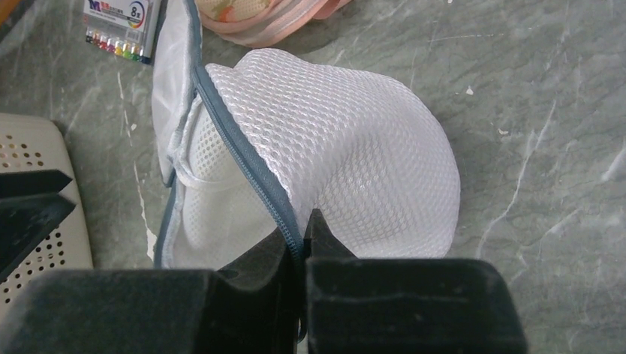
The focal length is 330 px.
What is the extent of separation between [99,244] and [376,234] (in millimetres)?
379

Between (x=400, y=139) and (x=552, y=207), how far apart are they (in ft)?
0.435

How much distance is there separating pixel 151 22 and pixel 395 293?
0.372 meters

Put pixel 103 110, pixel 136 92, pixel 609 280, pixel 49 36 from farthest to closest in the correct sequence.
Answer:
pixel 49 36 → pixel 103 110 → pixel 136 92 → pixel 609 280

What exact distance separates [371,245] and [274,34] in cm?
17.9

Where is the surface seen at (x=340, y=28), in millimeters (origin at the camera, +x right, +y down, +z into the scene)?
(22, -118, 257)

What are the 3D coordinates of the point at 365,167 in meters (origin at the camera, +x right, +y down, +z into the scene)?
(0.024, -0.004, 0.149)

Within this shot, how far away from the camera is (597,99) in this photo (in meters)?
0.197

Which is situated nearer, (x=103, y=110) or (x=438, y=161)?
(x=438, y=161)

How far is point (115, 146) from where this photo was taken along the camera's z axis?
0.373m

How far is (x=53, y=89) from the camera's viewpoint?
40.7cm

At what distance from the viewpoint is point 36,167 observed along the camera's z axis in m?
0.362

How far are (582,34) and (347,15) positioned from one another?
0.156 m

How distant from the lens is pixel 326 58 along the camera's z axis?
264mm

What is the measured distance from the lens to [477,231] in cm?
23.1

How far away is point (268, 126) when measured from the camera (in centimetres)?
12.6

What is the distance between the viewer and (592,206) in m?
0.203

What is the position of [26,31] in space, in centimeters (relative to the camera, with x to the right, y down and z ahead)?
(-36.5, -18.6, 41.7)

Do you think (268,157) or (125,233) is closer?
(268,157)

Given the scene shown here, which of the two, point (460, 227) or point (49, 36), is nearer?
point (460, 227)

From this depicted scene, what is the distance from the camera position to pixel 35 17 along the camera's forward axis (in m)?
0.407

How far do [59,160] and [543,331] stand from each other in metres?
0.504

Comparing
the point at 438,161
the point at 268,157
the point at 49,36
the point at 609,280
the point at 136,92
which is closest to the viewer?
the point at 268,157
